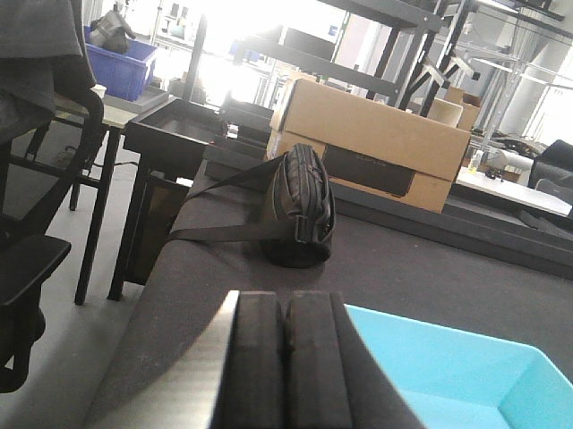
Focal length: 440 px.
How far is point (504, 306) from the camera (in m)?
0.859
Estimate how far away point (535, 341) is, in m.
0.760
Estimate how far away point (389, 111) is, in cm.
114.3
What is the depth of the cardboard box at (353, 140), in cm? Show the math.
Actual size ≈ 51.1 cm
Endpoints: (274, 115), (456, 174)
Size in pixels = √((456 − 274)² + (174 − 115)²) = 191 px
Distance = focal length × actual size ÷ size in pixels = 440 × 51.1 ÷ 191 = 117.7 cm
